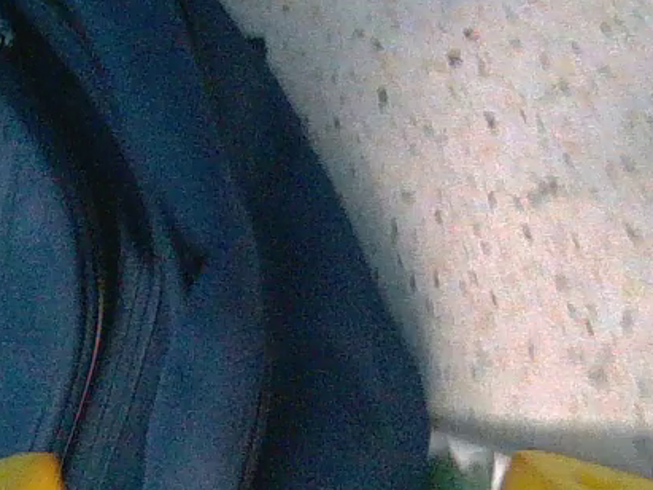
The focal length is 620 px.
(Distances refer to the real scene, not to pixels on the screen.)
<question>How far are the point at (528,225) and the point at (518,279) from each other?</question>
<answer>Approximately 1.3 cm</answer>
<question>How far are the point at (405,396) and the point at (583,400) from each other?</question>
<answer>Approximately 4.1 cm</answer>
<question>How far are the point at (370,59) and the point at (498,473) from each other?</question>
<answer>Approximately 11.1 cm</answer>
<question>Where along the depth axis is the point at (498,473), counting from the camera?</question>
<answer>Approximately 16.0 cm</answer>
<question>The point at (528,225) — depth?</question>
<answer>Approximately 15.0 cm</answer>
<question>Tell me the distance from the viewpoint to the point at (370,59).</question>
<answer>Approximately 16.4 cm</answer>
